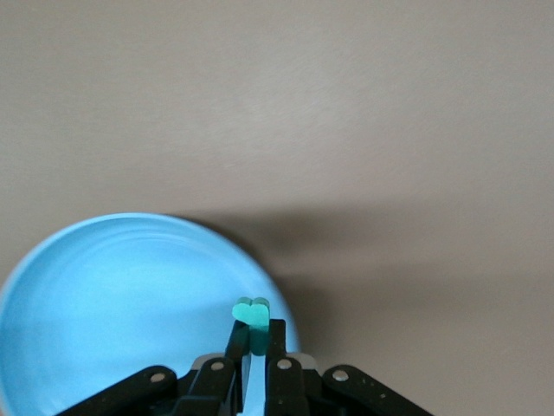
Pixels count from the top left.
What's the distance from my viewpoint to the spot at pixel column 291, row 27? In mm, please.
211 millimetres
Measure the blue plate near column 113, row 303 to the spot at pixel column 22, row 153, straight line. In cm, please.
11.8 centimetres
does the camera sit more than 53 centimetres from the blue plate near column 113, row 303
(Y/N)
N
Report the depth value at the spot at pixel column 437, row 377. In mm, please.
238 millimetres
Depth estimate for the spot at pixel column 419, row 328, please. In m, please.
0.234 metres
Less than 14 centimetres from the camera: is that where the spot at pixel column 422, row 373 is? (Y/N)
N
